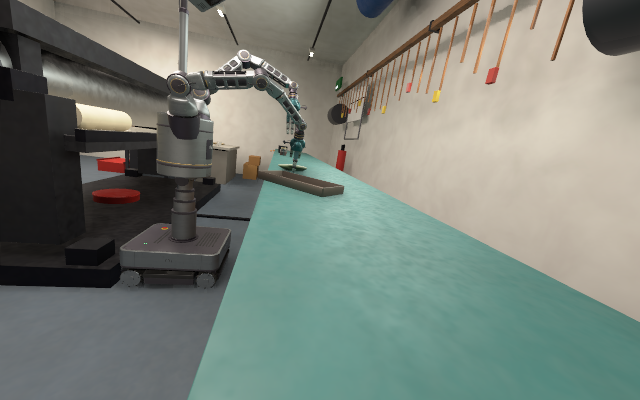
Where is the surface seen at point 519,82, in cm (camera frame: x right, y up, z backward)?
(134.9, 79.5, -160.3)

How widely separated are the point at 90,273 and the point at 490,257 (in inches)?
86.85

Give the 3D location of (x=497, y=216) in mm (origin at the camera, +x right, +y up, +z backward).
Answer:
(1243, -116, -1659)

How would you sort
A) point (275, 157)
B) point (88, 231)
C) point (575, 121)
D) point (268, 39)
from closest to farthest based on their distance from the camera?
point (575, 121) < point (88, 231) < point (275, 157) < point (268, 39)

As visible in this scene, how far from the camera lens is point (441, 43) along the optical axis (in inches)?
97.00

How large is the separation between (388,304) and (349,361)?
151 mm

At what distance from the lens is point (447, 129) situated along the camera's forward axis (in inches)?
88.33

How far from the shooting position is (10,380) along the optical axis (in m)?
0.99

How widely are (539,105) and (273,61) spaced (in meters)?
6.37

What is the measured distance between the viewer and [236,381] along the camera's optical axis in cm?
25.0

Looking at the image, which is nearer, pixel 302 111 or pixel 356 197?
pixel 356 197

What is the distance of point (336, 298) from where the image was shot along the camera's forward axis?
0.41m

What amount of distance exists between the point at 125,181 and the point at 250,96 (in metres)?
3.91

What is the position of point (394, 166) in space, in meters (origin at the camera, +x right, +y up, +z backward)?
(0.997, 0.448, -3.172)

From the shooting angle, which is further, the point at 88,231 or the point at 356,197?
the point at 88,231

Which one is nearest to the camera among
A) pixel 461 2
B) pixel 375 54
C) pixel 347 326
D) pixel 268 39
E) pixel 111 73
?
pixel 347 326

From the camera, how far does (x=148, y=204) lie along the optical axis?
2.88 metres

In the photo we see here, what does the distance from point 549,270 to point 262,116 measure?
261.70 inches

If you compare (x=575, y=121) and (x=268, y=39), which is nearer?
(x=575, y=121)

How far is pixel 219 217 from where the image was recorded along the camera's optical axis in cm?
314.0

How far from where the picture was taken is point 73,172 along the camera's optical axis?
64.06 inches

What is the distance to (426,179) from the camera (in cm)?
247.6

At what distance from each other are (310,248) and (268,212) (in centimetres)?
29.4
